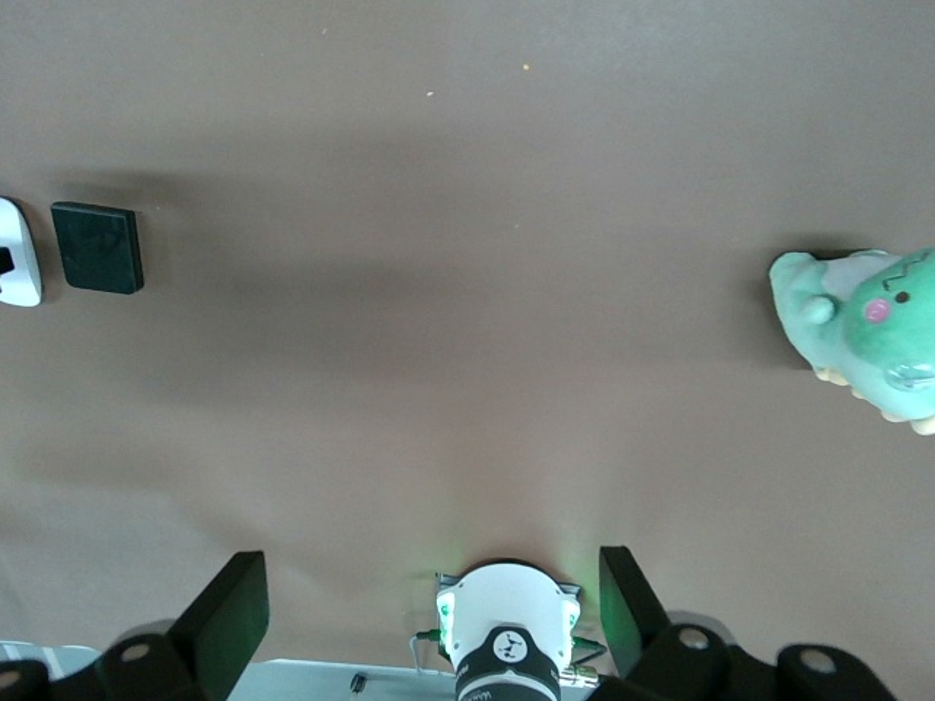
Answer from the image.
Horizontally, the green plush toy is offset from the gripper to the right.
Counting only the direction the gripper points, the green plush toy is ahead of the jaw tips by 26 centimetres.
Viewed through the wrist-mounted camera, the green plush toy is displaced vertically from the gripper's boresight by 6 centimetres up.
